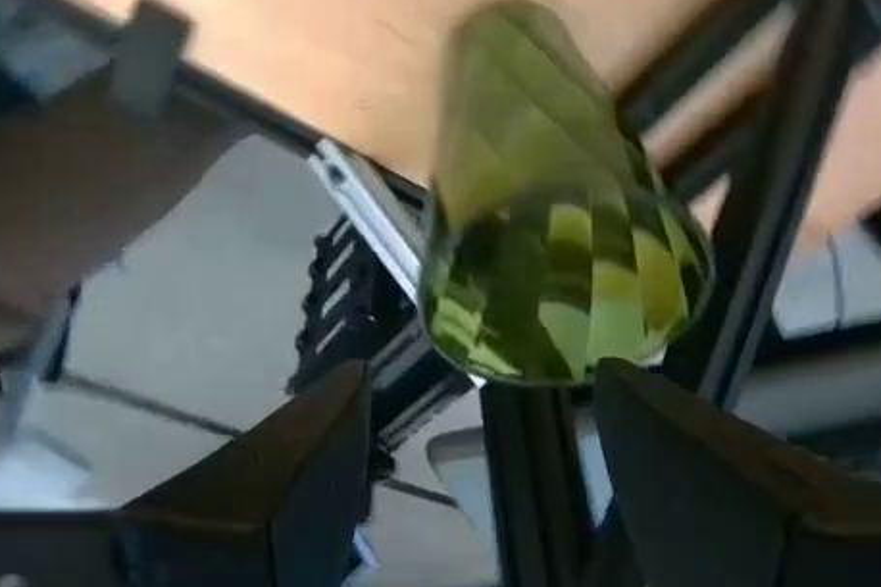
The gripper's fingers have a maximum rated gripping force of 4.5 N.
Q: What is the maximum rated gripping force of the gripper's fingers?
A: The maximum rated gripping force of the gripper's fingers is 4.5 N.
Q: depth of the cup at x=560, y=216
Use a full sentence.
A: The distance between the camera and the cup at x=560, y=216 comes out to 183 millimetres.
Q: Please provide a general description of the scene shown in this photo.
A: A translucent green, faceted cup is seen at close range between two dark gripper fingers at the bottom of the view. Behind it are a light wood-coloured surface, dark metal framing and a pale tiled floor. A blurred arm appears on the left side.
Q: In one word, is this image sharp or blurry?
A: Blurry
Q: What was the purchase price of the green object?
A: The price of the green object cannot be determined from the photo.
